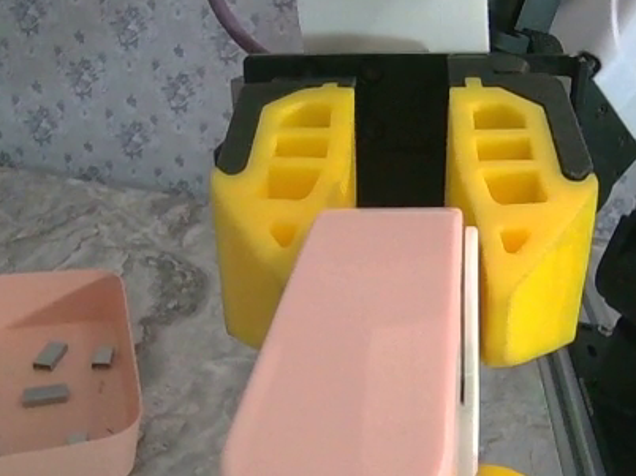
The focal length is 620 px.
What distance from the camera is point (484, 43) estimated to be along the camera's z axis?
164mm

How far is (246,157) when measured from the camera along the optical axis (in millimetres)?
124

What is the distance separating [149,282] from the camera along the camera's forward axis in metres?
0.550

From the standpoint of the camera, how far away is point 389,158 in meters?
0.167

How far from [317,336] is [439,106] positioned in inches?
4.26

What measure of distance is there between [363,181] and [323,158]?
5.1cm

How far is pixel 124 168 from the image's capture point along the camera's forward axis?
788 mm

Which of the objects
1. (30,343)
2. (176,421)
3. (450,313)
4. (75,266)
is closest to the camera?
(450,313)

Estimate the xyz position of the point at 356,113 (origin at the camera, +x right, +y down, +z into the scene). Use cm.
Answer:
(1.0, -3.2, 16.2)

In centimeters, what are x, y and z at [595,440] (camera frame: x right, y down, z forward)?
(19.4, 14.2, 41.3)

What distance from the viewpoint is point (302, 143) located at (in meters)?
0.128

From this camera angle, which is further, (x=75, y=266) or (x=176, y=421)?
(x=75, y=266)

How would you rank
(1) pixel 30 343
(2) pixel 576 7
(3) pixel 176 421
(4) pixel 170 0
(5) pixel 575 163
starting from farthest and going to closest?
(4) pixel 170 0 → (1) pixel 30 343 → (3) pixel 176 421 → (2) pixel 576 7 → (5) pixel 575 163

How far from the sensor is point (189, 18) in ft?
2.275

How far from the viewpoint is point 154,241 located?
61.7 centimetres

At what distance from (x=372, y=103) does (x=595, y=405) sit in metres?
0.369

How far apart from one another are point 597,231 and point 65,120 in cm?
65.0

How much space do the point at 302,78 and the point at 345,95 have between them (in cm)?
2.2

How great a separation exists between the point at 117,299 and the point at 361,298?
42.3 centimetres

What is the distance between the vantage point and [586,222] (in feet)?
0.351

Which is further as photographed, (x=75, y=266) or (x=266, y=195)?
(x=75, y=266)

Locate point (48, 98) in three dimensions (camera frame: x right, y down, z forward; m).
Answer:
(-0.319, -0.164, 0.768)
